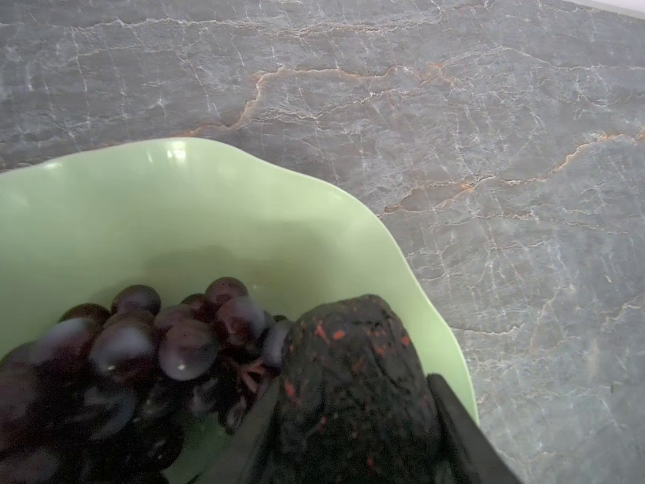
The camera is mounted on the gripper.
camera view, up or down, to get the fingers pointed at the grapes at 136,352
Format: JSON
Answer:
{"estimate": "up"}
camera view, up or down, to get the fingers pointed at the avocado at 353,368
Format: JSON
Answer:
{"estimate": "up"}
Give the depth of the avocado at 353,368 relative to the camera. I need it in centimeters. Format: JSON
Answer:
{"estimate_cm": 7.0}
Looking at the image, does the grapes at 136,352 sit to the right of the end effector? Format: JSON
Answer:
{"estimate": false}
